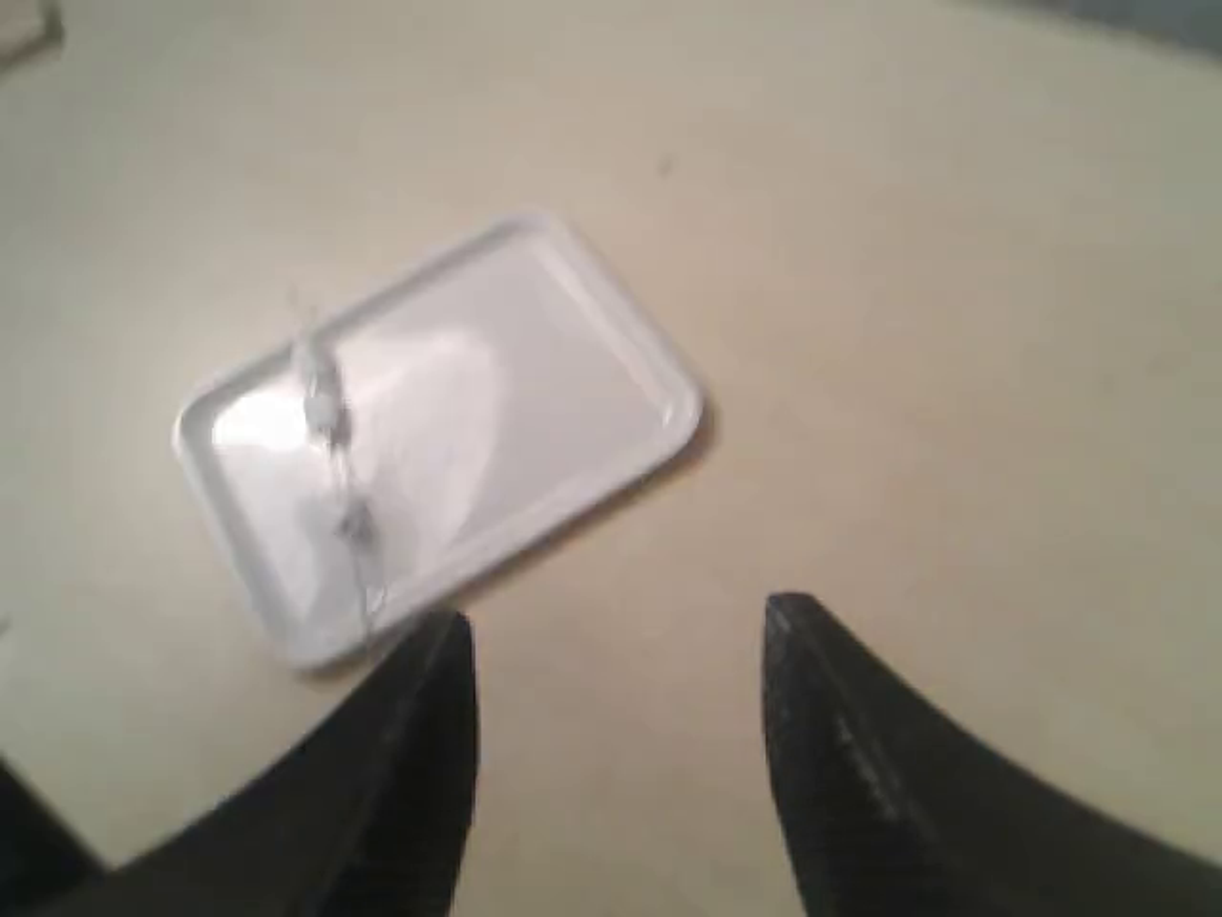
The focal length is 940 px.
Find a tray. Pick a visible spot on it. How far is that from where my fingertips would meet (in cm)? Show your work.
Where the fingertips would meet: pixel (620, 683), depth ~ 12.0 cm
Tray: pixel (573, 381), depth ~ 50.7 cm
Ahead = object depth - fingertip depth = 50.7 - 12.0 = 38.7 cm
Right of the fingertips ~ -2.0 cm
Down from the fingertips ~ -5.4 cm
Straight-line distance = sqrt(ahead**2 + right**2 + down**2) = sqrt(38.7**2 + (-2.0)**2 + (-5.4)**2) = 39.1 cm
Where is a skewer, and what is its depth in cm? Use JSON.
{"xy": [365, 583], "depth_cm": 48.2}
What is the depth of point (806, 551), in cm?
44.4
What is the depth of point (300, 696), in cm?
46.6
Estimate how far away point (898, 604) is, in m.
0.42
